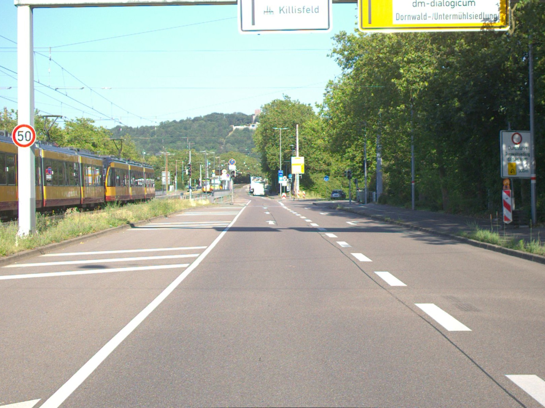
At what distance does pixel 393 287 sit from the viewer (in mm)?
17761

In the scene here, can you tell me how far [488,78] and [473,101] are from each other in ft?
3.35

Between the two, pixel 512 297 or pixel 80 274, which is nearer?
pixel 512 297

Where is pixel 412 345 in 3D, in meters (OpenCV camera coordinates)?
(1.35, 1.36, 11.24)

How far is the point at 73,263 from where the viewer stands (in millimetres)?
22291

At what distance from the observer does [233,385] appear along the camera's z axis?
8852mm

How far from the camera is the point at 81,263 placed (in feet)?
73.1

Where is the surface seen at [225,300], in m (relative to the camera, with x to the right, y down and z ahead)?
(-0.62, 1.28, 15.51)

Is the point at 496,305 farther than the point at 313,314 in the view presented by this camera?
Yes

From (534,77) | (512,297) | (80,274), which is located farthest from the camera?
(534,77)

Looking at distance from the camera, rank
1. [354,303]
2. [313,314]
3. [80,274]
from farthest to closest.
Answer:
[80,274] > [354,303] > [313,314]

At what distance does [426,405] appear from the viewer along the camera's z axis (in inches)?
321

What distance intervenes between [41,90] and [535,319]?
1813 cm

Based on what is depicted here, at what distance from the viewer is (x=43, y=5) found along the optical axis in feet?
94.5

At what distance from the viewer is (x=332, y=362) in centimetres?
1005

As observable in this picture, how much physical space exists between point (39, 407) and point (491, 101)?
36542mm

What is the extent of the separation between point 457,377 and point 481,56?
3590cm

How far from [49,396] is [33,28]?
2166 centimetres

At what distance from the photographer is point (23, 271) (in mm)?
19942

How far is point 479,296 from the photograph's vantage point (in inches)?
645

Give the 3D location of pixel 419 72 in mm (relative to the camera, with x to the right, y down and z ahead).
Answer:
(5845, -5195, 46349)

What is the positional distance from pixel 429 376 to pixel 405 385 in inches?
19.4

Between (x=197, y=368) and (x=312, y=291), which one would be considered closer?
(x=197, y=368)
